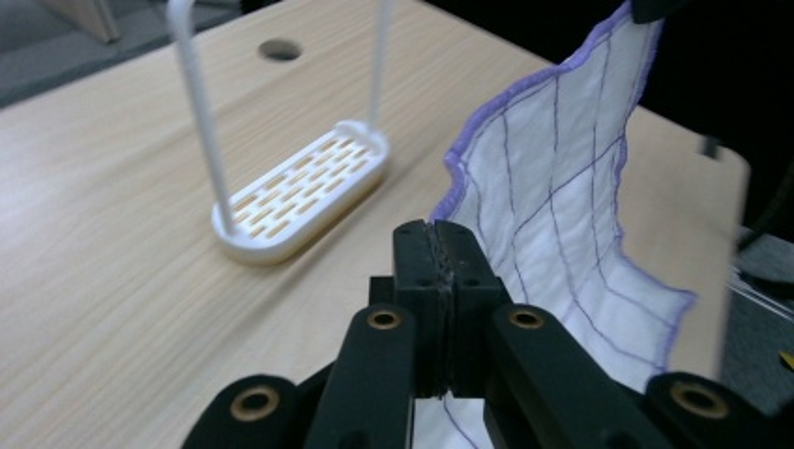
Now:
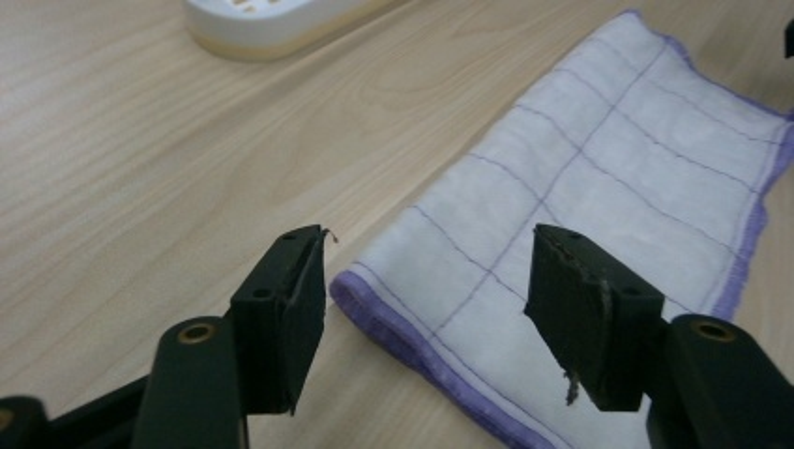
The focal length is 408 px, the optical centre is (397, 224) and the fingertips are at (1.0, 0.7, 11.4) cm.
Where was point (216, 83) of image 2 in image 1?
[243, 287]
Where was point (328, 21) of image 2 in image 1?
[316, 228]
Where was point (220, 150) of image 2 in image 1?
[251, 345]
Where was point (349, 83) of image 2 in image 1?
[334, 275]
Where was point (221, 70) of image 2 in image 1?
[246, 275]
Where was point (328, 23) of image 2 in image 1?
[316, 229]
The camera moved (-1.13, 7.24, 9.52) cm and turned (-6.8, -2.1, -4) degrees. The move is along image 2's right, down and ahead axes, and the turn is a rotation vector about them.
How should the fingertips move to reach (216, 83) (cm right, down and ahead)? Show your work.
In image 1: (243, 287)
Lens distortion: small
With the camera's turn undone = (243, 287) rotated by (6.8, 2.1, 4) degrees = (259, 228)
Disparity in y = 228 - 83 = 145 px
Pixels from centre = 228 - 224 = 4 px
Depth = (focal length * move down - pixels from centre * move ahead) / disparity = (408 * 7.24 - 4 * 9.52) / 145 = (2953.92 - 38.08) / 145 = 2915.84 / 145 = 20.1 cm
Right of the camera = (x - centre x) * depth / focal length = (216 - 397) * 20.1 / 408 = -8.9 cm
Down from the camera = (y - centre y) * depth / focal length = (83 - 224) * 20.1 / 408 = -6.9 cm
Offset = (right, down, depth) - fingertips = (-8.9, -6.9, 20.1) - (1.0, 0.7, 11.4) = (-9.9, -7.6, 8.7) cm
Between the fingers? no
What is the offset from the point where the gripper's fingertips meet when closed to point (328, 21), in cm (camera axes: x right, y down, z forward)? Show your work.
In image 1: (316, 228)
Lens distortion: small
With the camera's turn undone = (316, 228) rotated by (6.8, 2.1, 4) degrees = (333, 174)
Disparity in y = 174 - 21 = 153 px
Pixels from centre = 174 - 224 = -50 px
Depth = (focal length * move down - pixels from centre * move ahead) / disparity = (408 * 7.24 - (-50) * 9.52) / 153 = (2953.92 - (-476)) / 153 = 3429.92 / 153 = 22.4 cm
Right of the camera ~ -3.8 cm
Down from the camera ~ -11.3 cm
Offset = (right, down, depth) - fingertips = (-3.8, -11.3, 22.4) - (1.0, 0.7, 11.4) = (-4.8, -12.0, 11.0) cm
Between the fingers? no
